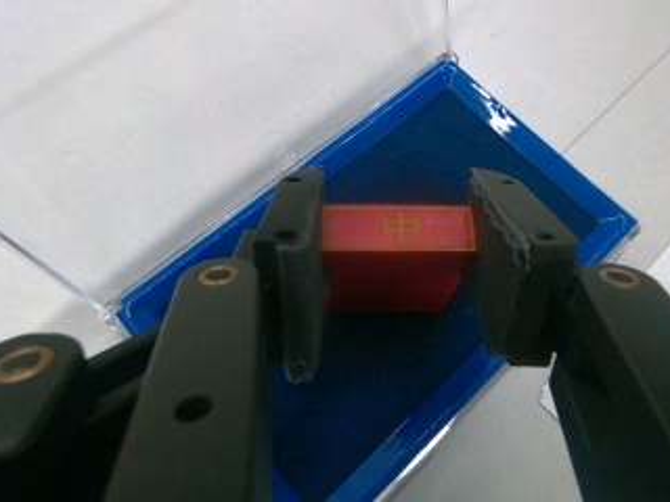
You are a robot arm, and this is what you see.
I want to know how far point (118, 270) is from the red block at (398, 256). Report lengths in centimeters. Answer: about 9.5 centimeters
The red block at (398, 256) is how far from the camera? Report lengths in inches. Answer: about 3.9 inches
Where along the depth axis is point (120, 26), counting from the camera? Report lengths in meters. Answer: about 0.180 meters
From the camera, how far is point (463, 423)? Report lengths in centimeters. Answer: about 12.9 centimeters
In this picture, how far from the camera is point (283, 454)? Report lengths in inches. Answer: about 4.5 inches
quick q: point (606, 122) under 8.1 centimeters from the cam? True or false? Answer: false
